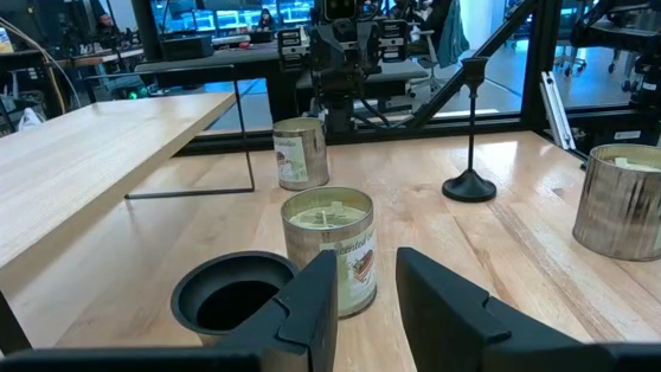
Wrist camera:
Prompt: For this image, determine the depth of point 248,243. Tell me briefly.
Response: The range from the camera to point 248,243 is 43.5 cm.

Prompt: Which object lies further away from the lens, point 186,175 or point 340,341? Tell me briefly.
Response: For point 186,175 versus point 340,341, the deeper object is point 186,175.

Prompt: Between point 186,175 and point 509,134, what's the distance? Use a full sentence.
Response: The direct distance between point 186,175 and point 509,134 works out to 58.7 cm.

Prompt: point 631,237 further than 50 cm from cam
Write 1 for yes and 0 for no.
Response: 0

